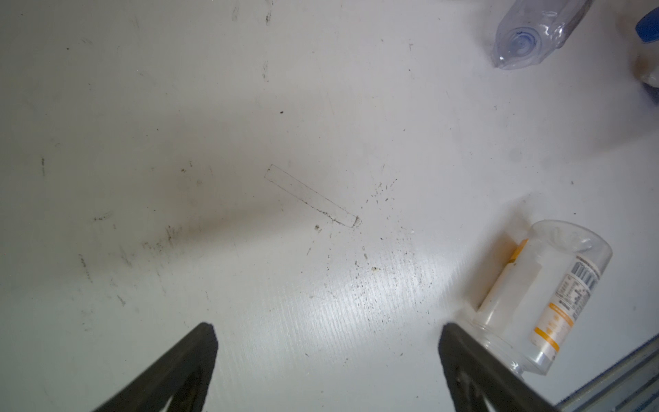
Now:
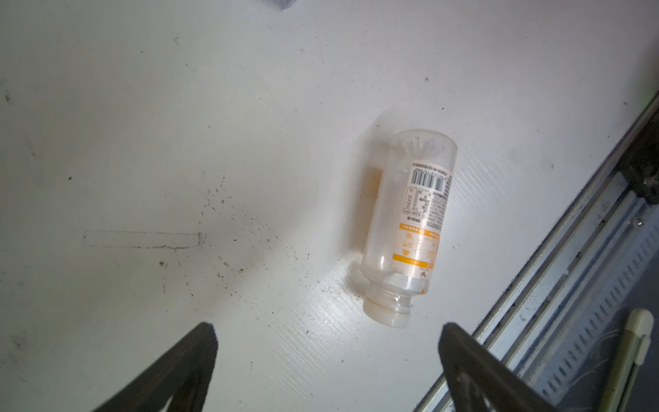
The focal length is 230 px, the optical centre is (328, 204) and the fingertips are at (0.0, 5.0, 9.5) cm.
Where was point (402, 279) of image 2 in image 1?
[535, 352]
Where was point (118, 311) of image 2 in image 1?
[264, 251]
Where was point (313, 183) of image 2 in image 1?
[459, 223]
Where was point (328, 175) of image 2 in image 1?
[472, 223]
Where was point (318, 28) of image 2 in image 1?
[513, 97]
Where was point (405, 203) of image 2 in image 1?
[560, 287]
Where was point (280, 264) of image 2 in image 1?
[406, 280]
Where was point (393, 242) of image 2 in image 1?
[537, 316]
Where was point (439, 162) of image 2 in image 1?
[597, 265]
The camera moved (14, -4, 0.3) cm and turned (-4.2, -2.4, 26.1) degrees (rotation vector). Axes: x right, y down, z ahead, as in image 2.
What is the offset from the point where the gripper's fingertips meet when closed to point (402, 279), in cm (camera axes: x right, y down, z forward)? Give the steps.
Same point in image 1: (535, 352)
Lens distortion: small
With the camera's turn undone = (535, 352) rotated by (4.2, 2.4, -26.1) degrees = (588, 228)
Disparity in x = 588 - 402 = 186 px
Pixels from centre = 588 - 328 = 260 px
Depth = (focal length × move right - pixels from centre × move ahead) / disparity = (230 × 14 - 260 × 0.3) / 186 = (3220 - 78) / 186 = 3142 / 186 = 16.9 cm
Right of the camera ≈ 5.5 cm
Down from the camera ≈ 5.1 cm
From the fingertips = (right, down, depth) - fingertips = (5.5, 5.1, 16.9) - (0.0, 5.0, 9.5) = (5.5, 0.1, 7.4) cm
Between the fingers? no
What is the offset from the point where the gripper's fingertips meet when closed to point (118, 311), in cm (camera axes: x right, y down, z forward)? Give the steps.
Same point in image 1: (264, 251)
Lens distortion: small
With the camera's turn undone = (264, 251) rotated by (4.2, 2.4, -26.1) degrees = (298, 254)
Disparity in x = 298 - 118 = 180 px
Pixels from centre = 298 - 328 = -30 px
Depth = (focal length × move right - pixels from centre × move ahead) / disparity = (230 × 14 - (-30) × 0.3) / 180 = (3220 - (-9)) / 180 = 3229 / 180 = 17.9 cm
Right of the camera ≈ -16.4 cm
Down from the camera ≈ 7.8 cm
From the fingertips = (right, down, depth) - fingertips = (-16.4, 7.8, 17.9) - (0.0, 5.0, 9.5) = (-16.4, 2.8, 8.4) cm
Between the fingers? no
